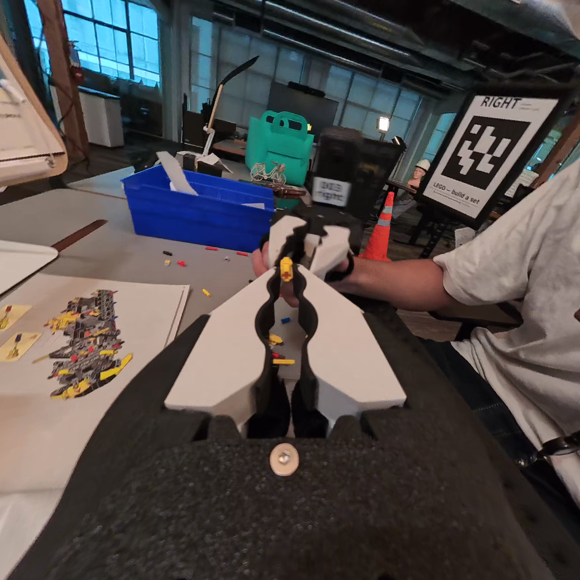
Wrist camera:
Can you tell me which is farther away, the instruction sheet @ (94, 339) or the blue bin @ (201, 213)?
The blue bin.
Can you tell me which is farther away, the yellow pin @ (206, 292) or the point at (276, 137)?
The point at (276, 137).
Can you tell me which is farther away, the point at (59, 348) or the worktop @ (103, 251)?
The worktop @ (103, 251).
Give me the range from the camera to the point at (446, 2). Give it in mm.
3527 millimetres.
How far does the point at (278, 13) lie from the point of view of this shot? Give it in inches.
176.0 inches.
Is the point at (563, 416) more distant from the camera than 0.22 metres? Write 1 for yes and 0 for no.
1
